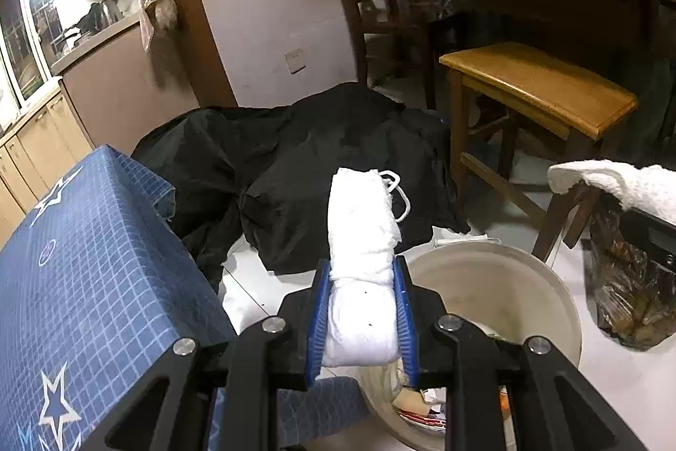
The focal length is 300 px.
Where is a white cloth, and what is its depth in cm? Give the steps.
Location: (364, 234)
Edges: (331, 267), (392, 269)
Apparent span = √((392 − 331)² + (269 − 267)²) = 61 px
Real span ≈ 2.1 cm
Distance = focal length × real span / apparent span = 300 × 2.1 / 61 = 10.3 cm
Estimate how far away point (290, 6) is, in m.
0.999
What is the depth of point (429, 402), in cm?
34.9
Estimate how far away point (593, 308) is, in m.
0.517
